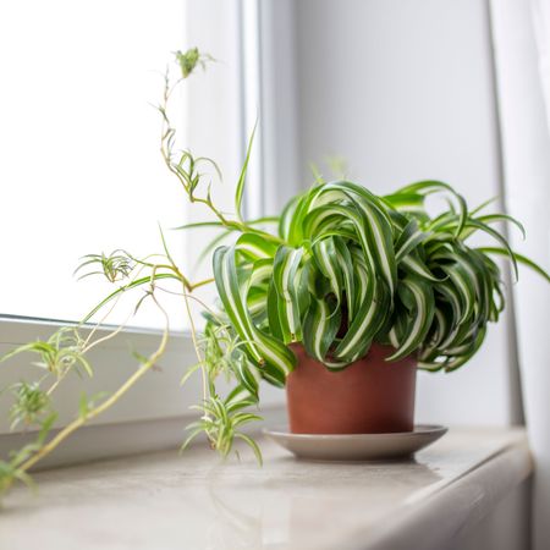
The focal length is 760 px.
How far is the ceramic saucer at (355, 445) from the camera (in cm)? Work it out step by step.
Endpoints: (267, 435), (448, 428)
Actual size ≈ 18.3 cm
Size in the image = √((448 − 267)² + (435 − 428)²) = 181 px
Depth = focal length × actual size / size in the image = 760 × 18.3 / 181 = 76.8 cm
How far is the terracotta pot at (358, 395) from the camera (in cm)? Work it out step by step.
Endpoints: (285, 389), (415, 389)
Actual size ≈ 13.6 cm
Size in the image = 415 − 285 = 130 px
Depth = focal length × actual size / size in the image = 760 × 13.6 / 130 = 79.5 cm
